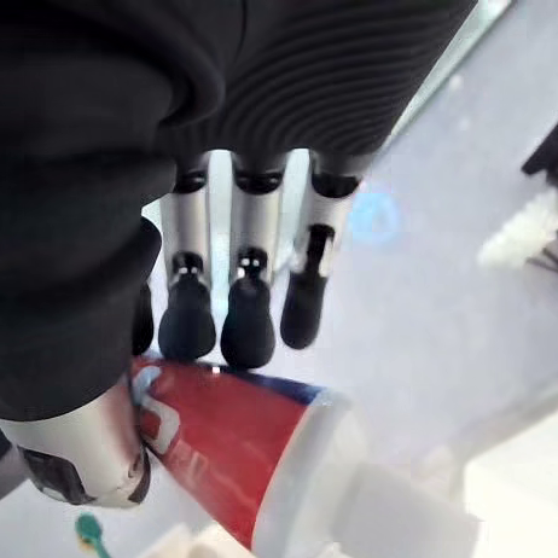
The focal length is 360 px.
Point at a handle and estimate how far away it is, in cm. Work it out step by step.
Pixel: (187, 329)
Edge pixels: (162, 317), (211, 317)
Apparent size = 211 - 162 = 49 px
Real size: about 1.7 cm
Depth = focal length * real size / apparent size = 360 * 1.7 / 49 = 12.5 cm
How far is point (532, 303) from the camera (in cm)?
36.9
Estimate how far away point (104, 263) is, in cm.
6.1
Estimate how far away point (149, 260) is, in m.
0.07
